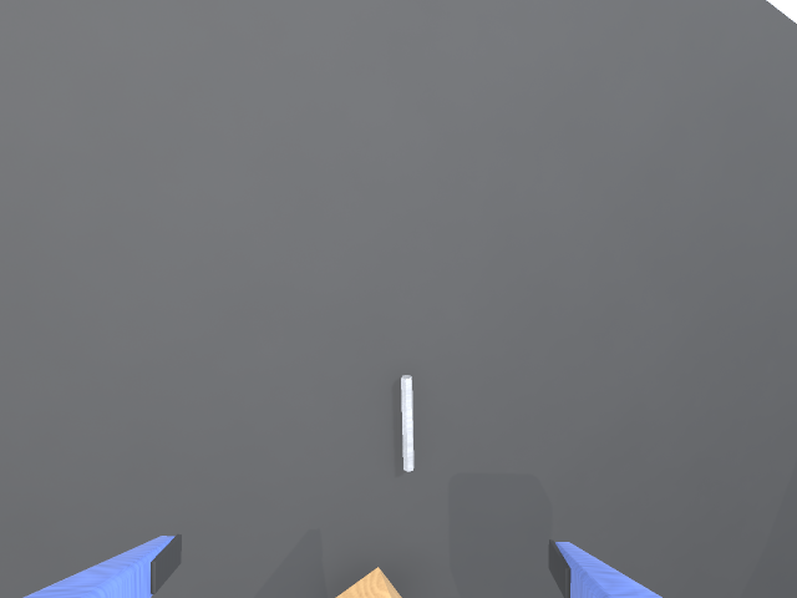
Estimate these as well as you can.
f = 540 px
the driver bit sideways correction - Right 12 mm.
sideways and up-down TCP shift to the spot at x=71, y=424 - Left 158 mm, then up 2 mm.
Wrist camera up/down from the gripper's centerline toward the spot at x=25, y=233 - Up.
